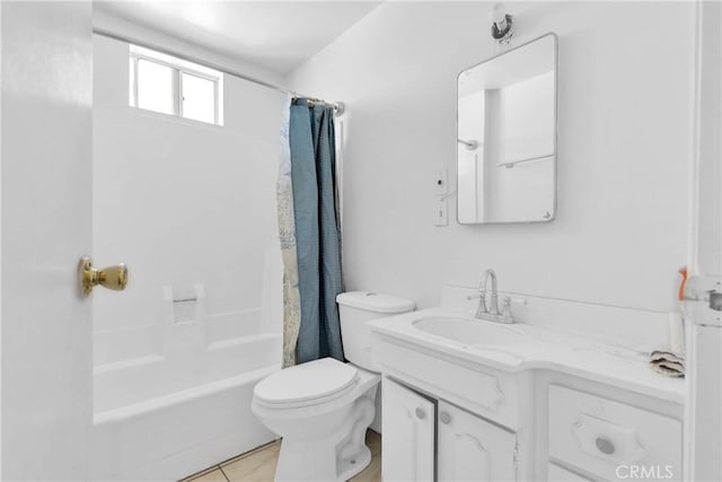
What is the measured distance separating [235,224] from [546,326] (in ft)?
6.68

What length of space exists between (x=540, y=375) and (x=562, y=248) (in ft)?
1.61

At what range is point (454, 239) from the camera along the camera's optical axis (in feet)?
5.06

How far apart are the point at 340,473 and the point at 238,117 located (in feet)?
7.51

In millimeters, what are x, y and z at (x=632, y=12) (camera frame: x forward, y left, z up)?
(1038, -827, 694)

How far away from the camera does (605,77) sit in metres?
1.09

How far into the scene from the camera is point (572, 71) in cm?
116

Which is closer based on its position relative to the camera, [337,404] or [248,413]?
[337,404]

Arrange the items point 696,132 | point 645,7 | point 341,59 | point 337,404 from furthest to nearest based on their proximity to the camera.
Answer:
1. point 341,59
2. point 337,404
3. point 645,7
4. point 696,132

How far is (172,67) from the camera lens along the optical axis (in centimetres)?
234

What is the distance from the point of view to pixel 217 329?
232cm

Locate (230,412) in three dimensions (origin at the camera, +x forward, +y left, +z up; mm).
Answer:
(1743, 667, -877)

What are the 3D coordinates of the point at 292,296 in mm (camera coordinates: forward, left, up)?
(1882, 377, -305)

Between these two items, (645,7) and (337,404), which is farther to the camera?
(337,404)

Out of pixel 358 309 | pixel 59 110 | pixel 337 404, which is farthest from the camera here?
pixel 358 309

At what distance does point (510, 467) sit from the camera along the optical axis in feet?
2.99

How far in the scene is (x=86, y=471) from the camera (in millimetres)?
646

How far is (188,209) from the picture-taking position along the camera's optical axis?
2254 mm

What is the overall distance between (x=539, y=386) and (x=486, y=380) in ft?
0.45

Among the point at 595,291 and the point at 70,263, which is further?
the point at 595,291

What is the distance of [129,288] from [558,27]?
246 centimetres

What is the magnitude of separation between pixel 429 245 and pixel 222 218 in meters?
1.51

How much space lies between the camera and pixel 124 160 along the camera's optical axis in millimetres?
2006
